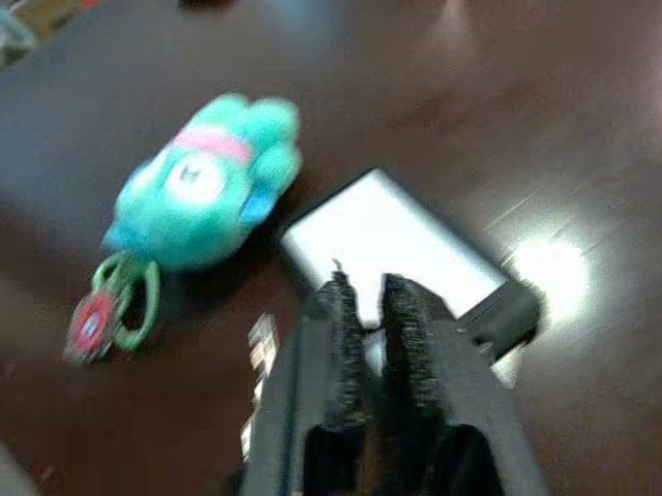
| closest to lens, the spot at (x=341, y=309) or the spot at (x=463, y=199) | spot at (x=341, y=309) |
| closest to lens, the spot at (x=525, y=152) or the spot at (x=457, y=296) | spot at (x=457, y=296) |
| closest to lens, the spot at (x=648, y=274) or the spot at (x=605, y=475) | spot at (x=605, y=475) |
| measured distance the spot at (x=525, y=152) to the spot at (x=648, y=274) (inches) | 3 |
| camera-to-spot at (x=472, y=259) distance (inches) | 6 |
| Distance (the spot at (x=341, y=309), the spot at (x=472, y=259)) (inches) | 3 |
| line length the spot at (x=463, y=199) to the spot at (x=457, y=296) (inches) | 2 |
